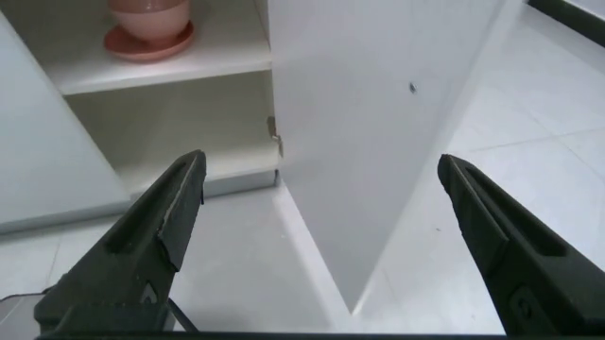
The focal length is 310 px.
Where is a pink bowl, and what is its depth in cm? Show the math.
Pixel: (156, 27)
Opposite edges: (125, 30), (188, 20)
Apparent span = √((188 - 125)² + (30 - 20)²) = 64 px
Physical span ≈ 11.7 cm
Depth = focal length × physical span / apparent span = 310 × 11.7 / 64 = 56.7 cm
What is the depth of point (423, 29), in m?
0.234
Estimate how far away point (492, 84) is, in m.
1.262
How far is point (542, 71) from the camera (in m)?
1.317
